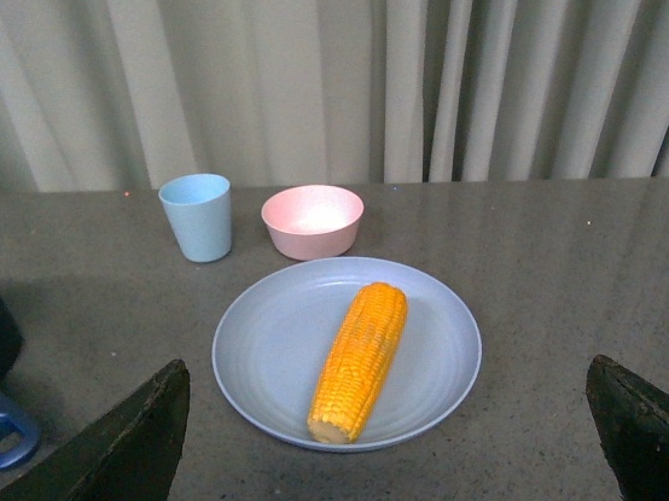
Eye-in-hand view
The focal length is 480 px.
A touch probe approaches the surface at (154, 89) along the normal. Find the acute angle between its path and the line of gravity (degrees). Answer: 86°
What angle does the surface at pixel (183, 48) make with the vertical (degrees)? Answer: 2°
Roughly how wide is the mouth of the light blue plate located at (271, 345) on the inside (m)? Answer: 0.21 m
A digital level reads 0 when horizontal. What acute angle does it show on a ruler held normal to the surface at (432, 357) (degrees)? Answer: 82°
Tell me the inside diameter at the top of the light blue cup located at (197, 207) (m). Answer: 0.07 m
